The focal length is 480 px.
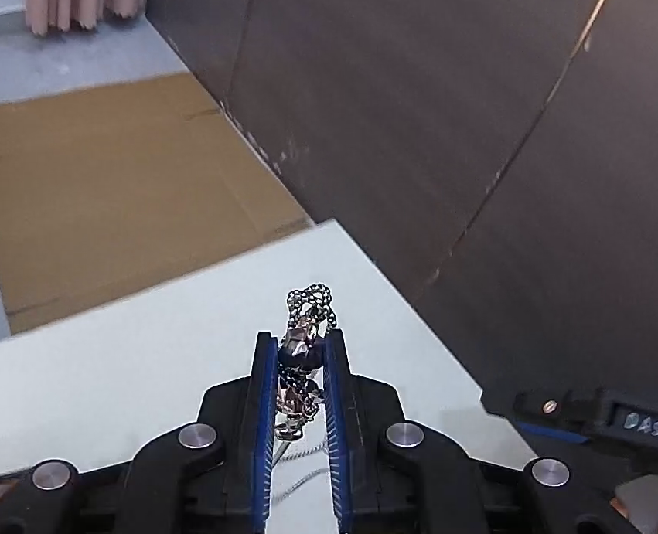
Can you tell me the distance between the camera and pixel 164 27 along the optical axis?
56.36 inches

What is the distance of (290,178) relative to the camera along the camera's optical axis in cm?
112.6

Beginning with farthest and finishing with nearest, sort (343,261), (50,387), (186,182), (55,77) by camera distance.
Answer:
1. (55,77)
2. (186,182)
3. (343,261)
4. (50,387)

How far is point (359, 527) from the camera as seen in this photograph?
0.226ft

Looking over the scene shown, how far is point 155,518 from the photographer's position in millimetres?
59

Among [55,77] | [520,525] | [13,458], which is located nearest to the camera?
[520,525]

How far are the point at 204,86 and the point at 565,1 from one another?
3.602ft

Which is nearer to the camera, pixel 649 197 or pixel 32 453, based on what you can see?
pixel 32 453

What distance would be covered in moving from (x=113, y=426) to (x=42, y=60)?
142.4 cm

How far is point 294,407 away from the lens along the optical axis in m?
0.143

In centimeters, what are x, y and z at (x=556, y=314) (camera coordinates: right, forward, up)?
(35.9, 69.1, -8.1)

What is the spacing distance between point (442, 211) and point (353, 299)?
0.455m

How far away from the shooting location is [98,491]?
68 mm

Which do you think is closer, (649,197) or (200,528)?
(200,528)

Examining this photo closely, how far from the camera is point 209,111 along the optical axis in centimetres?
126.5

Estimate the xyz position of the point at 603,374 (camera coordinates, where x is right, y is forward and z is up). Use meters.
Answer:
(0.431, 0.646, -0.175)

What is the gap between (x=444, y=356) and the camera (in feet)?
1.304

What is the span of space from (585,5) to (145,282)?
2.907 ft

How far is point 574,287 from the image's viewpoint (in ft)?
2.147

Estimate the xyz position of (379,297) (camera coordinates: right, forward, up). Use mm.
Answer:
(44, 419, -27)

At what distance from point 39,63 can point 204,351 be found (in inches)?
54.05

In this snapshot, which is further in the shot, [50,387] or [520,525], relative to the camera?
[50,387]

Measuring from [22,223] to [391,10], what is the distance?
85.4 cm
